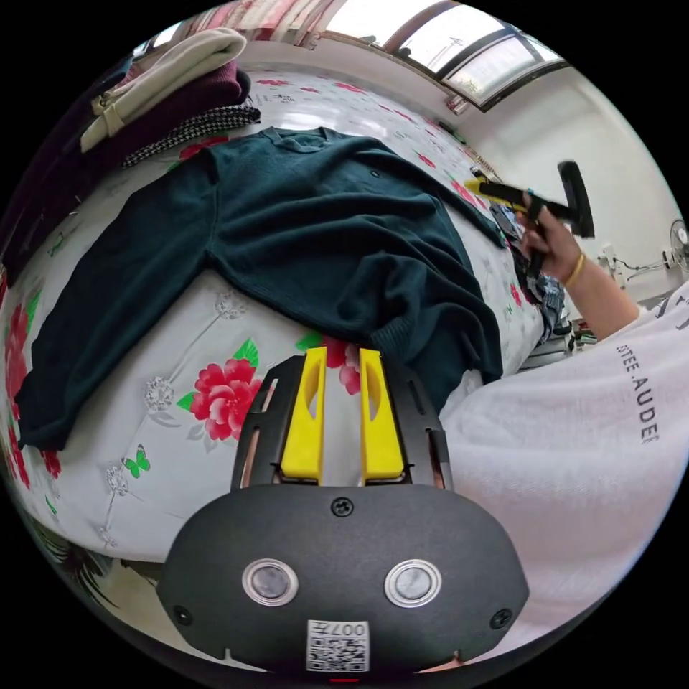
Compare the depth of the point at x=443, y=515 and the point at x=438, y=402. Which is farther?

the point at x=438, y=402

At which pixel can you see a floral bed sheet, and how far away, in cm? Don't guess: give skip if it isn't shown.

x=179, y=374, 15.2 centimetres

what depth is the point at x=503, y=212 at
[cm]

64.0 centimetres

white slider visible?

no

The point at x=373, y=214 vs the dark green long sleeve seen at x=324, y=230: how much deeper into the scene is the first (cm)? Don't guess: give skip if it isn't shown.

4.8 centimetres

